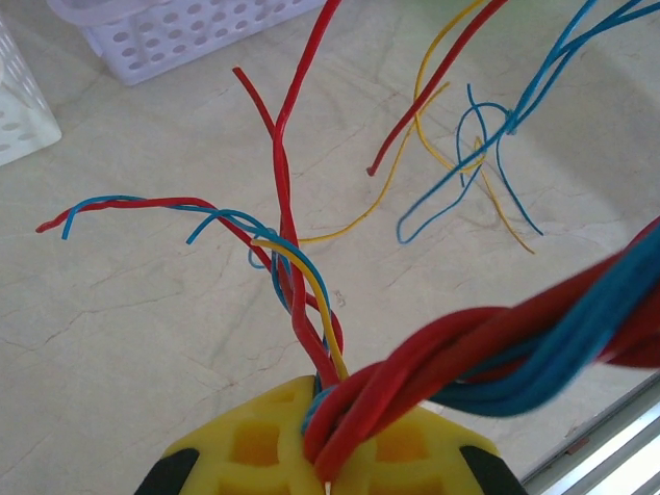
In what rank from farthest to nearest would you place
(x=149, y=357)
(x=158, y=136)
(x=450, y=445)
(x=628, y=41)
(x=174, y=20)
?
(x=628, y=41)
(x=158, y=136)
(x=149, y=357)
(x=174, y=20)
(x=450, y=445)

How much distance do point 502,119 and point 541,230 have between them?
0.092m

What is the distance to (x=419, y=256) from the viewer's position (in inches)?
11.50

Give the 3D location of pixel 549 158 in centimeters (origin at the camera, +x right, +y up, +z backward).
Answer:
(17.3, 7.0, -32.3)

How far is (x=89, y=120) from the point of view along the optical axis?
26.7 cm

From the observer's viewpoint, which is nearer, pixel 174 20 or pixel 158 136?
pixel 174 20

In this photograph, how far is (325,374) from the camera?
8.9cm

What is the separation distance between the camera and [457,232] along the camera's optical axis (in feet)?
0.984

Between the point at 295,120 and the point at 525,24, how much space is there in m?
0.215

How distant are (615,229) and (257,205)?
27.9 cm

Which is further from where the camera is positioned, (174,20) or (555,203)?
(555,203)

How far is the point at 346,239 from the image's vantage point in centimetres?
28.5

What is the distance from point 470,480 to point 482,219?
0.271 metres

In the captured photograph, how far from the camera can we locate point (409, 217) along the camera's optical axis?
295 millimetres

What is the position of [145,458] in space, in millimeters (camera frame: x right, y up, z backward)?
(-112, -128, -243)

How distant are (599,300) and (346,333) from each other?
0.233 m

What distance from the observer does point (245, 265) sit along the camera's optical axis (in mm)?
271

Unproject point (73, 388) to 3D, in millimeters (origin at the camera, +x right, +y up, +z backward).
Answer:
(-155, -85, -242)

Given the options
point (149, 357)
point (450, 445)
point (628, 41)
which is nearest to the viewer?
point (450, 445)

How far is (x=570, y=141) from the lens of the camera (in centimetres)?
32.9

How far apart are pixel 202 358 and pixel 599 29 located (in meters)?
0.414

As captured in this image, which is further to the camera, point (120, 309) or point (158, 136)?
point (158, 136)

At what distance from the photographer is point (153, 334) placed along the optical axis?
25.4cm
